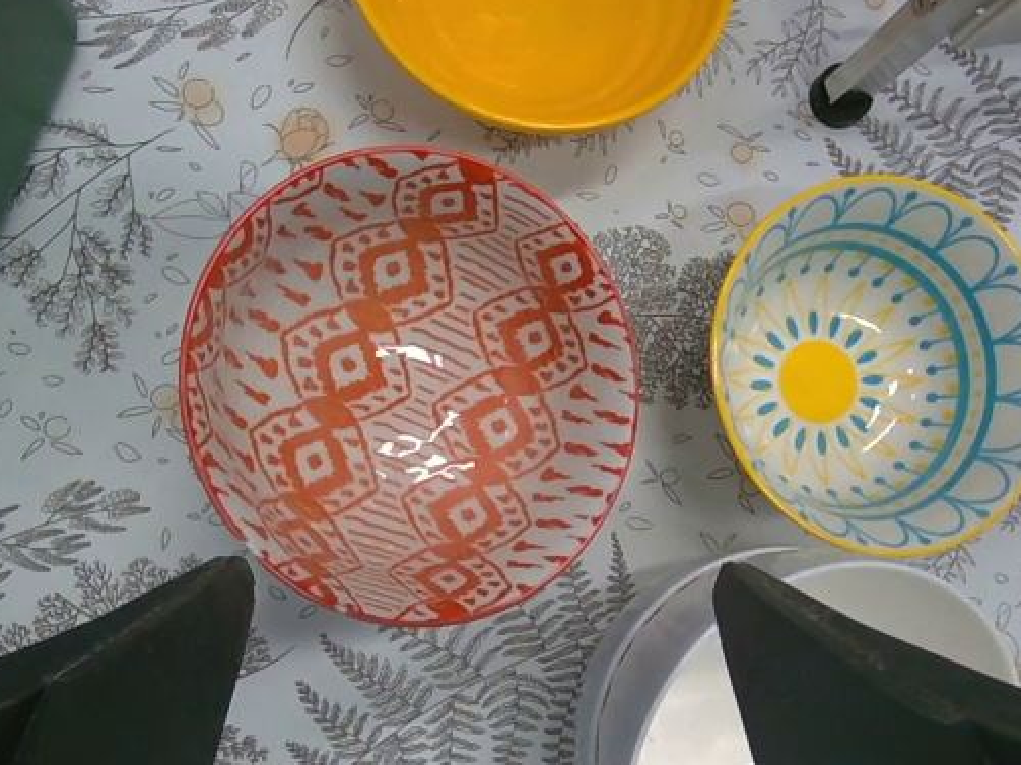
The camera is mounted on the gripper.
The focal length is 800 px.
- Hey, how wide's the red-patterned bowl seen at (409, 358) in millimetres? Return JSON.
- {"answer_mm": 116}
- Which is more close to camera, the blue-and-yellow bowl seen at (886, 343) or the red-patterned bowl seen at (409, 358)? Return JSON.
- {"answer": "red-patterned bowl"}
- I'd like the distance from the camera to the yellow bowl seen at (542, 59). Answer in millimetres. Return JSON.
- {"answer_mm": 281}
